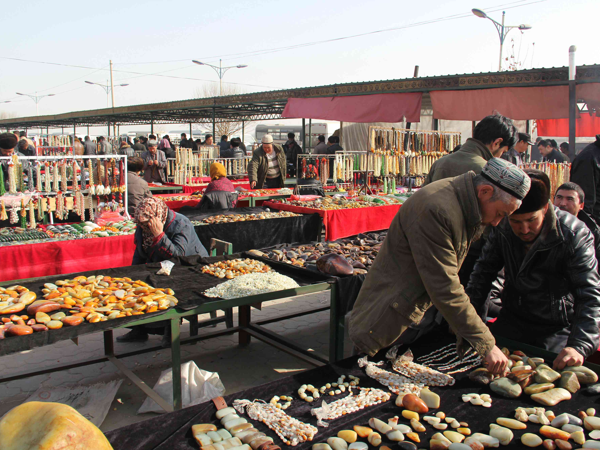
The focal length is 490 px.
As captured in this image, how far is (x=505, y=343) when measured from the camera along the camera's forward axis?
2327mm

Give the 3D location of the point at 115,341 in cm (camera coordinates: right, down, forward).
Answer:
(-160, 101, 431)

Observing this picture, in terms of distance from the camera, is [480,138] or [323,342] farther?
[323,342]

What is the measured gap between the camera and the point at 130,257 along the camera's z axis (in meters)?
4.96

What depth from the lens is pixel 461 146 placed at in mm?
3249

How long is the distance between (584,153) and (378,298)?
2.98 metres

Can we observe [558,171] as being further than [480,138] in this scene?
Yes

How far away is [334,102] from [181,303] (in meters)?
8.37

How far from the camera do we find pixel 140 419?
3.03 metres

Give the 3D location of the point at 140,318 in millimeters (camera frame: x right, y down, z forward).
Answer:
(-824, 483, 2555)

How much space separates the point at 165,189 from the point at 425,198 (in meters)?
8.29

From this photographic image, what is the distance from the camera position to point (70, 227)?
5096 millimetres

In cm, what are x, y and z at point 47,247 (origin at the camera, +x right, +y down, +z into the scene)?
(-226, 20, 446)

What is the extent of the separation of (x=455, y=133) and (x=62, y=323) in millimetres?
7717

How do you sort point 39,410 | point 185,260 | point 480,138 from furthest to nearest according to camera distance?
1. point 185,260
2. point 480,138
3. point 39,410

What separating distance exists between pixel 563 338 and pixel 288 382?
140 centimetres

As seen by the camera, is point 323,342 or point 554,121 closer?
point 323,342

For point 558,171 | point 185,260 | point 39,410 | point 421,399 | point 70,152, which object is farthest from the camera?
point 70,152

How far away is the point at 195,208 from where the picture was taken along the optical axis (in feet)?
21.9

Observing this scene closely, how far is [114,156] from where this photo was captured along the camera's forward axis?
5.31m

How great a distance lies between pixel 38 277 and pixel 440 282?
3.40m

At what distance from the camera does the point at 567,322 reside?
2.38 metres

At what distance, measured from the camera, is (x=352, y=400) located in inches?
72.1
